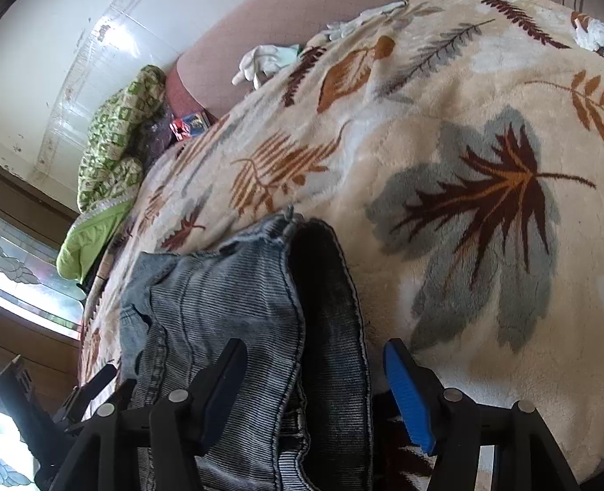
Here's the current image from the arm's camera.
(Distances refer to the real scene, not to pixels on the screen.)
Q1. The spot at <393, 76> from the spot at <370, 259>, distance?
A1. Somewhere around 20.1 centimetres.

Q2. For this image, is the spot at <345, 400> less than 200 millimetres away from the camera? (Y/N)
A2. Y.

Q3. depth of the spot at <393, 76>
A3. Approximately 21.8 centimetres.

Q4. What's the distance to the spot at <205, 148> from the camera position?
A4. It's about 48.3 centimetres away.

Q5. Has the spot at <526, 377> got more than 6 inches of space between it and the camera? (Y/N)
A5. N.

